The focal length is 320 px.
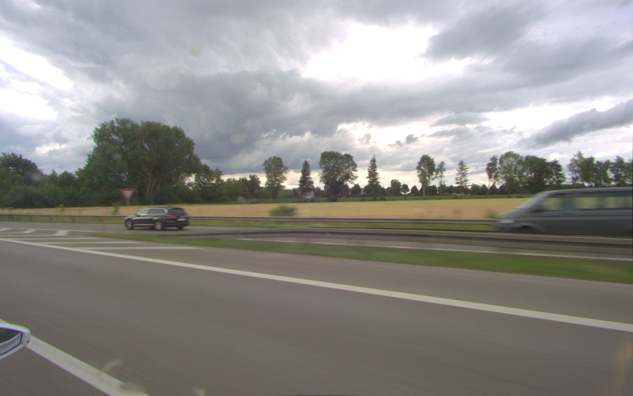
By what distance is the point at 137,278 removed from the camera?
6.80m

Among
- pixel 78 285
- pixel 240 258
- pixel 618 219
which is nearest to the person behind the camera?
pixel 78 285

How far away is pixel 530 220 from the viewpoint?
10946 millimetres

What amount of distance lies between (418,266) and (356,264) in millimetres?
1514

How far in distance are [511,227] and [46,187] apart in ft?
316

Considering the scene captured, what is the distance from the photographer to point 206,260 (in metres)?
8.93

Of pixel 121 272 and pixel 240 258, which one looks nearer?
pixel 121 272

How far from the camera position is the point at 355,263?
27.5ft

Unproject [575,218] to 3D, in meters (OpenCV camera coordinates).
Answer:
(8.27, 0.46, 10.36)

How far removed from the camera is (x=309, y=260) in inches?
347

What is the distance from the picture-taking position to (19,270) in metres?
7.67

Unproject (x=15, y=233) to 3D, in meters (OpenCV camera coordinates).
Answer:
(-16.72, 1.59, 17.94)

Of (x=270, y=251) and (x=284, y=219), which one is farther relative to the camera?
(x=284, y=219)

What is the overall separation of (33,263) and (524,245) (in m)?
12.3

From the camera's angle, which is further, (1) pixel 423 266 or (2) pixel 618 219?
(2) pixel 618 219

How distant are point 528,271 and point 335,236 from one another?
195 inches

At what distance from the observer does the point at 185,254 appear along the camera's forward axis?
997 centimetres

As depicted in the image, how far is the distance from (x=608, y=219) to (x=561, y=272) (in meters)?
5.15

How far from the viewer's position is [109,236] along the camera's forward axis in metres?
15.9

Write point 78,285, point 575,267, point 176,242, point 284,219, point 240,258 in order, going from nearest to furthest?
point 78,285 → point 575,267 → point 240,258 → point 176,242 → point 284,219

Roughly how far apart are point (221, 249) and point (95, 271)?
4051 mm

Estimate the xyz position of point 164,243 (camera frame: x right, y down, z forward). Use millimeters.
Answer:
(-6113, 1526, 12942)

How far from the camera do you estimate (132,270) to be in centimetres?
770
